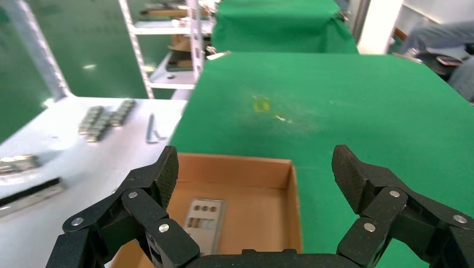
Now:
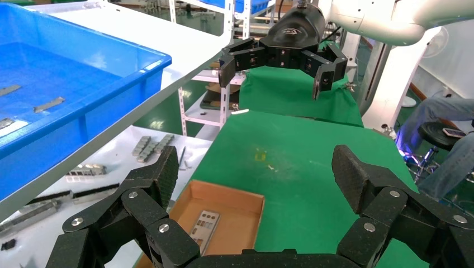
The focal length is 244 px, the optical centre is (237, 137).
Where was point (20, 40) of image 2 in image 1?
out of view
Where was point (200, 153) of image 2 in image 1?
[175, 118]
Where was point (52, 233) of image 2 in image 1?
out of view
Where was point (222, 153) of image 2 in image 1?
[207, 109]
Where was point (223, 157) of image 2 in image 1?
[210, 113]
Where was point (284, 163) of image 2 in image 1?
[297, 110]
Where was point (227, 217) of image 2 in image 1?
[235, 203]
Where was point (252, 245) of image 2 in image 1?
[287, 243]
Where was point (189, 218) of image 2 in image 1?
[174, 216]
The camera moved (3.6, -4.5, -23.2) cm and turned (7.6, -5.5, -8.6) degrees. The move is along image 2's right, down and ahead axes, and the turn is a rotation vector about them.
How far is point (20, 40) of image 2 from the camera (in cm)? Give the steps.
Same point in image 1: out of view, so can't triangulate
Estimated depth ≈ 47.2 cm
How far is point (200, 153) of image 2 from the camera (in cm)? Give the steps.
Same point in image 1: (175, 118)
Lens distortion: small
With the camera's turn undone = (175, 118) rotated by (-7.6, 5.5, 8.6) degrees = (201, 143)
Shift in y = 143 - 153 = -10 px
Pixels from centre = 143 - 137 = 6 px
Depth = (focal length * move down - pixels from centre * move ahead) / shift = (244 * (-4.5) - 6 * (-23.2)) / (-10) = (-1098 - (-139.2)) / (-10) = -958.8 / (-10) = 95.9 cm
